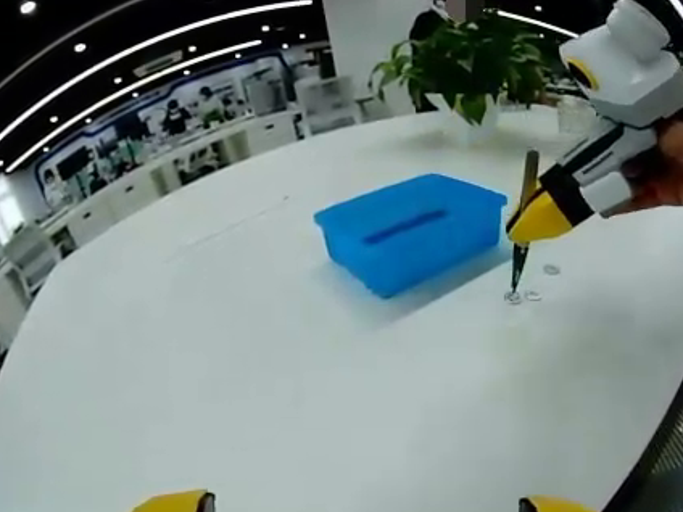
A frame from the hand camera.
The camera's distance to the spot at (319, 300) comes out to 0.314 meters.
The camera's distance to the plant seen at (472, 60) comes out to 0.547 meters.
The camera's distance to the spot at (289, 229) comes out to 0.473 meters.
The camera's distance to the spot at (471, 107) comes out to 0.629 meters.
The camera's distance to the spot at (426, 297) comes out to 0.286 meters.
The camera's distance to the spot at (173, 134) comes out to 4.828 meters.
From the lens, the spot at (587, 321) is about 0.221 meters away.
